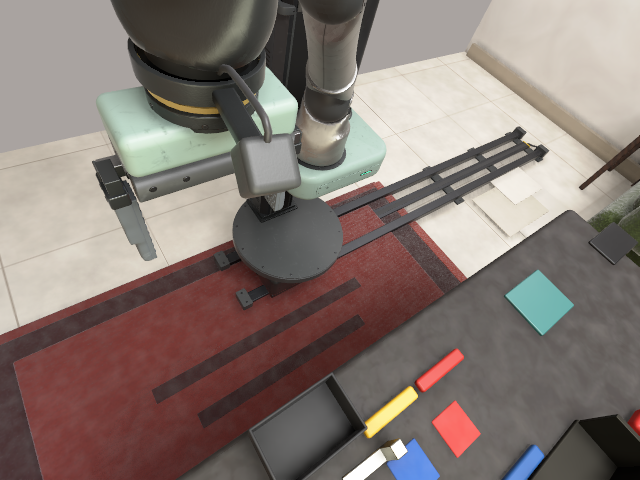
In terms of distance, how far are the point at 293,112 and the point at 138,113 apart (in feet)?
0.30

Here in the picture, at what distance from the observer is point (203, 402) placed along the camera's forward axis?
1124mm

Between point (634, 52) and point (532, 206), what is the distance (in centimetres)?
119.9

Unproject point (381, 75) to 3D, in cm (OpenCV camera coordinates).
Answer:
(44.3, -118.4, 250.9)

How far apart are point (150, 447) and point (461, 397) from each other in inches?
36.64

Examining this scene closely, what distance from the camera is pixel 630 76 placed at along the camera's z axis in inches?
86.34

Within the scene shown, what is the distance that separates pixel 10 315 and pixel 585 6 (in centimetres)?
343.7

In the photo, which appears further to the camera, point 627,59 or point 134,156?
point 627,59

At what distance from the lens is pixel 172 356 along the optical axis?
118.2 cm

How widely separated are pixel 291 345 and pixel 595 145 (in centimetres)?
257.5

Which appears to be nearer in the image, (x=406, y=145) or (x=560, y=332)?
(x=560, y=332)

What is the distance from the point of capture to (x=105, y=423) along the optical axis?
1.04 meters

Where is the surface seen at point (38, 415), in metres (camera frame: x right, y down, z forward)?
(-0.827, 0.515, 1.023)

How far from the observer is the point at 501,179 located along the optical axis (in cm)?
207.6

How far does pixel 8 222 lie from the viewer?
1.36 m

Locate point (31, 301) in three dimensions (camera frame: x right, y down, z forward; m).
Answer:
(-1.010, 0.215, 1.220)

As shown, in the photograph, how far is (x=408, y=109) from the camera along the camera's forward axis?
2.33 metres

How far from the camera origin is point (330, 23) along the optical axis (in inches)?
17.58

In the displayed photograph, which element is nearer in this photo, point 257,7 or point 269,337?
point 257,7

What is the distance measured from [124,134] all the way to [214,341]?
3.823 ft

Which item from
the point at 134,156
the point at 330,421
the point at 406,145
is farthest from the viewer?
the point at 406,145

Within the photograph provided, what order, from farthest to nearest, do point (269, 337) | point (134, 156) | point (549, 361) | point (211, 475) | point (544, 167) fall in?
point (544, 167) > point (269, 337) > point (549, 361) > point (211, 475) > point (134, 156)

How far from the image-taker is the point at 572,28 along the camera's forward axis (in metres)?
2.34
